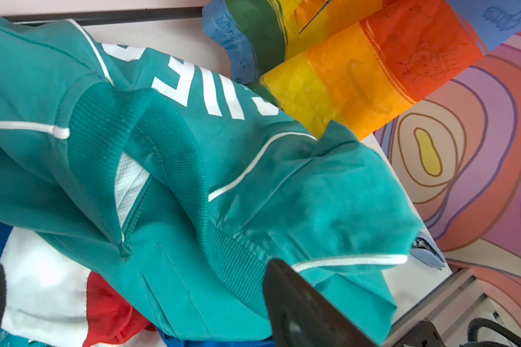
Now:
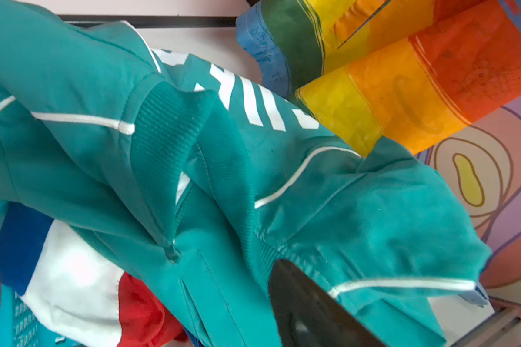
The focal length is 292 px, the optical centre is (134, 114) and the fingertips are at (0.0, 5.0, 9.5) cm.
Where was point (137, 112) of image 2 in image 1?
[70, 116]
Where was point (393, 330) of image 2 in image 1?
[350, 302]
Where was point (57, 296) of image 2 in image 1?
[20, 300]
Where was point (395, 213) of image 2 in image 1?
[338, 195]
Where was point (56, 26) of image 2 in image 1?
out of view
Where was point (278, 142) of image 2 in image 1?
[237, 131]
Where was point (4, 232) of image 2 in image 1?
out of view
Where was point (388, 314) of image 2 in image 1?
[345, 288]
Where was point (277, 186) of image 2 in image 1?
[235, 174]
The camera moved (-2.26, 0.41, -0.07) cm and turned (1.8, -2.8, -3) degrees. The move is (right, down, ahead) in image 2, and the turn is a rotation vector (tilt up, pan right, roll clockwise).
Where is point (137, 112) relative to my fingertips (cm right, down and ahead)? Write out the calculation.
In image 1: (70, 116)
Lens distortion: small
Without the rotation = (70, 116) rotated by (-1.8, 2.8, 3) degrees = (85, 122)
Disparity in x = 85 − 137 = -52 px
Pixels from centre = 85 − 134 = -49 px
Depth = (focal length × move right − pixels from centre × move ahead) / disparity = (292 × (-2.26) − (-49) × (-0.07)) / (-52) = (-659.92 − 3.43) / (-52) = -663.35 / (-52) = 12.8 cm
Right of the camera = (x − centre x) × depth / focal length = (137 − 134) × 12.8 / 292 = 0.1 cm
Down from the camera = (y − centre y) × depth / focal length = (112 − 114) × 12.8 / 292 = -0.1 cm
Offset = (right, down, depth) − fingertips = (0.1, -0.1, 12.8) − (0.0, 5.0, 9.5) = (0.1, -5.1, 3.3) cm
Would closing now pinch that exact spot? no
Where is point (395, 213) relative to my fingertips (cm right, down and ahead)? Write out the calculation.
In image 1: (338, 195)
Lens distortion: small
Without the rotation = (338, 195) rotated by (-1.8, 2.8, 3) degrees = (357, 220)
Disparity in x = 357 − 395 = -38 px
Pixels from centre = 357 − 134 = 223 px
Depth = (focal length × move right − pixels from centre × move ahead) / disparity = (292 × (-2.26) − 223 × (-0.07)) / (-38) = (-659.92 − (-15.61)) / (-38) = -644.31 / (-38) = 17.0 cm
Right of the camera ≈ 15.2 cm
Down from the camera ≈ 5.4 cm
Offset = (right, down, depth) − fingertips = (15.2, 5.4, 17.0) − (0.0, 5.0, 9.5) = (15.2, 0.4, 7.5) cm
Would closing now pinch that exact spot? no
